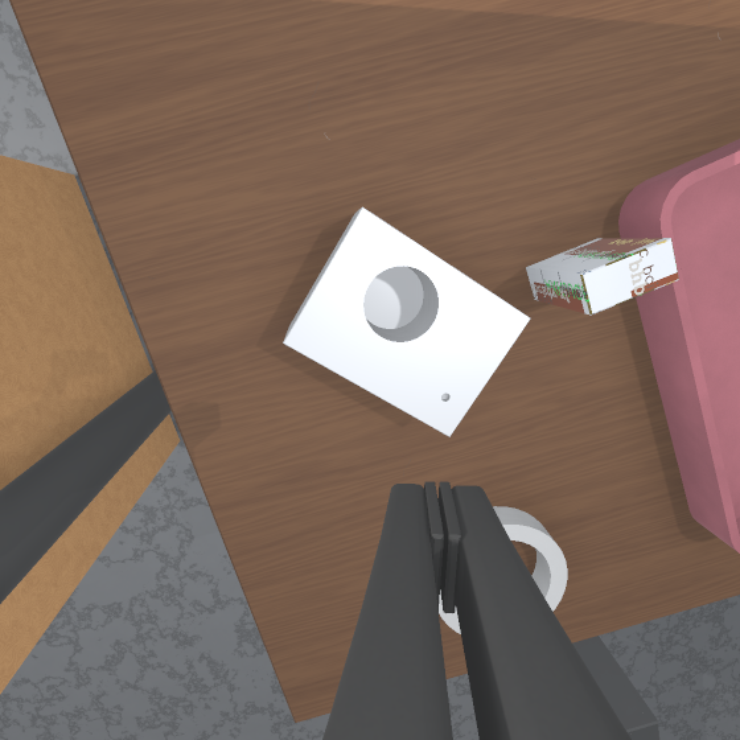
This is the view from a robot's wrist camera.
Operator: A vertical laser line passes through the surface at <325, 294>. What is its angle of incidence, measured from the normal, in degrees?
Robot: about 0°
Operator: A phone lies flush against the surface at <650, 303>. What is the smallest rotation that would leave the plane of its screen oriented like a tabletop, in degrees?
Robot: about 90°
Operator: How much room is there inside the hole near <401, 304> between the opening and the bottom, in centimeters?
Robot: about 4.1 cm
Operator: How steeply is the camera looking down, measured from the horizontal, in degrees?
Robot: about 74°
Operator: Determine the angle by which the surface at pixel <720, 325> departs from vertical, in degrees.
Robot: about 90°
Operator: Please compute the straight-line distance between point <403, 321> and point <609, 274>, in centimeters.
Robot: about 11.9 cm
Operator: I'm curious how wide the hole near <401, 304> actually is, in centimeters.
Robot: about 4.1 cm
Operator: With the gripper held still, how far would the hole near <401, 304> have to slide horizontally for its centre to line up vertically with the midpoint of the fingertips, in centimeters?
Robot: about 2.8 cm
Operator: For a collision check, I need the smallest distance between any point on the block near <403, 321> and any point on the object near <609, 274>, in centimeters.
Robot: about 2.6 cm
